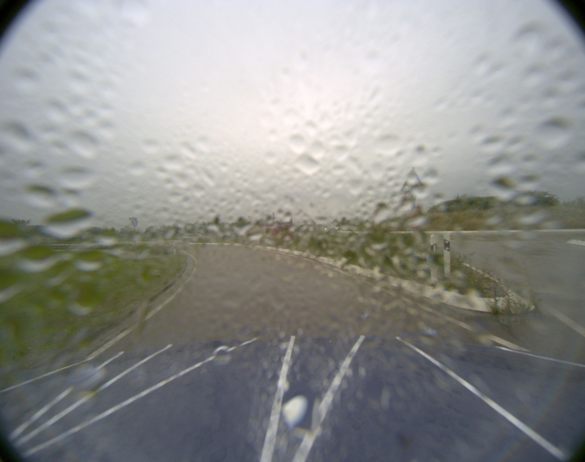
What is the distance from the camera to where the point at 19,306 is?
5406 millimetres

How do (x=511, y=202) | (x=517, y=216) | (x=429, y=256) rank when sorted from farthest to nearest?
1. (x=511, y=202)
2. (x=517, y=216)
3. (x=429, y=256)

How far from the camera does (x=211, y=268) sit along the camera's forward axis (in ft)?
34.1

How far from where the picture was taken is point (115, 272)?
10210 millimetres

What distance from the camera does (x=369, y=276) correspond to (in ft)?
20.0

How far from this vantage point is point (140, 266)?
12.8 m

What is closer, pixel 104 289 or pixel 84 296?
pixel 84 296

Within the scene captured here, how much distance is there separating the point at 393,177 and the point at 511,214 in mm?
24182

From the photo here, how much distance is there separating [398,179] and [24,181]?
773cm

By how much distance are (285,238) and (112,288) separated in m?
16.1

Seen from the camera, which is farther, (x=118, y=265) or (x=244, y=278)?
(x=118, y=265)

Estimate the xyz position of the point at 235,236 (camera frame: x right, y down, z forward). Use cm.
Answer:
(-865, 42, 3083)

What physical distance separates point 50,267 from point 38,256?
41.4ft

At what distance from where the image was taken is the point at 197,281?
769cm

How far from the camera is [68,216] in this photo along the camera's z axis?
346cm

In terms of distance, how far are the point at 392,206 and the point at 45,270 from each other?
16538 mm

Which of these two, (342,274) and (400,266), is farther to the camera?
(342,274)

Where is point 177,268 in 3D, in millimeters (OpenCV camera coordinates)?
(-6205, 1856, 10994)

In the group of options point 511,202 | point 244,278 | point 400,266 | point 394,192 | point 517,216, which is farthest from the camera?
point 511,202

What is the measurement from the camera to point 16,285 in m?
7.49

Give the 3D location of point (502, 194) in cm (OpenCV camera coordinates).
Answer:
(3341, -615, 3281)

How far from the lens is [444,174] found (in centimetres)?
554

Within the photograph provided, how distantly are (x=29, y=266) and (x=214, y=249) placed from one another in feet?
38.9
